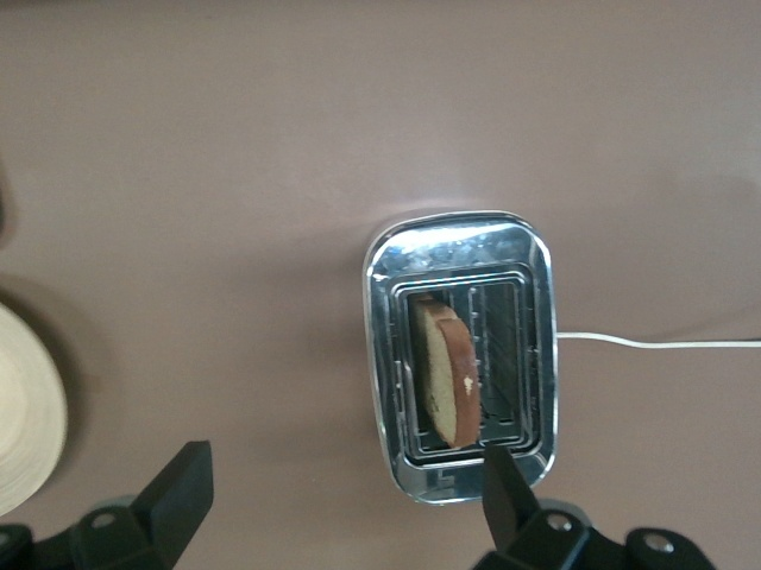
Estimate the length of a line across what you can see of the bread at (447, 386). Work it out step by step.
True span ≈ 11.2 cm
Opposite edges: (440, 301), (453, 447)
Span in the image = sqrt((453 - 440)^2 + (447 - 301)^2) = 147 px
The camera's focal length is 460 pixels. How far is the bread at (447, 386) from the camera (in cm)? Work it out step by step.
Distance = focal length * true span / span in the image = 460 * 11.2 / 147 = 35.0 cm
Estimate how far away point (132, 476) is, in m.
0.582
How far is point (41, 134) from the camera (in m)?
0.510
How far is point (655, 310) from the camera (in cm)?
56.0
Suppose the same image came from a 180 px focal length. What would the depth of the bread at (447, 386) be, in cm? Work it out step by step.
Distance = focal length * true span / span in the image = 180 * 11.2 / 147 = 13.7 cm
